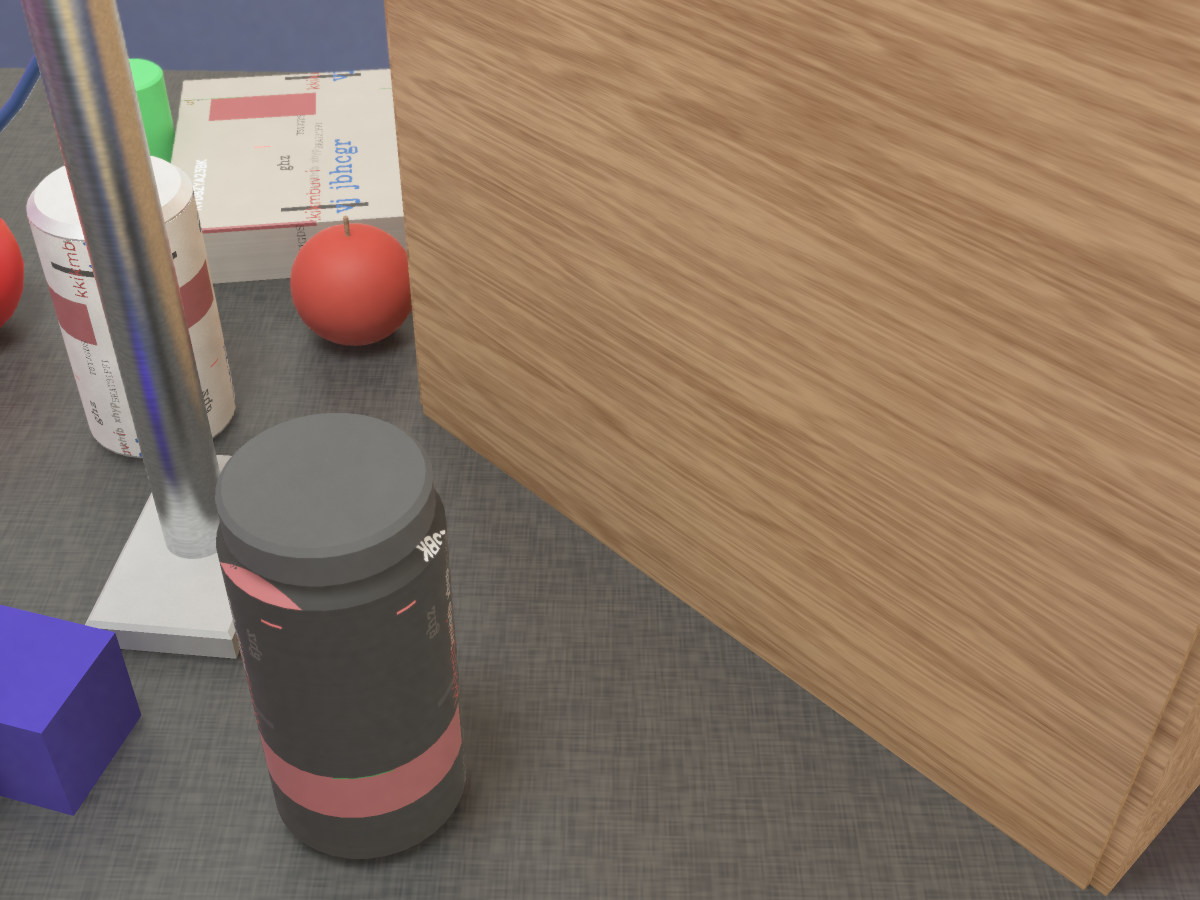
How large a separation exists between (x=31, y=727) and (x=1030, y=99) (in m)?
0.361

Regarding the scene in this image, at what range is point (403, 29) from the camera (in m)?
0.528

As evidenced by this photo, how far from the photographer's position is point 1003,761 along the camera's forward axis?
47.1 centimetres

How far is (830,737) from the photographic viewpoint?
1.702 feet

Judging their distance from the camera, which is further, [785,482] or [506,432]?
[506,432]

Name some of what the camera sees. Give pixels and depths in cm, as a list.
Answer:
- jar [346,629]: 39.7 cm

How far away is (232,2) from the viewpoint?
2.968m

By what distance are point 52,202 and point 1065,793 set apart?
441mm

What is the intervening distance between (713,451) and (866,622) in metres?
0.081

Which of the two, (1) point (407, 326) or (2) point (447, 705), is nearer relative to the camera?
(2) point (447, 705)

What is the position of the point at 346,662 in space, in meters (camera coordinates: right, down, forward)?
(-0.073, 0.062, 0.406)

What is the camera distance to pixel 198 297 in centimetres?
59.6

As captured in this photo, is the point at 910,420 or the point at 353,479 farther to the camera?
the point at 910,420

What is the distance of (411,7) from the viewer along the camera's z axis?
20.39 inches

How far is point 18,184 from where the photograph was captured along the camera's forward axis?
812mm

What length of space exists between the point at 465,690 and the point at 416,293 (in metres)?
0.180

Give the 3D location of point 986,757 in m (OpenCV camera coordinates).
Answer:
(0.131, 0.104, 0.477)

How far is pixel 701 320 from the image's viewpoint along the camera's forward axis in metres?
0.480
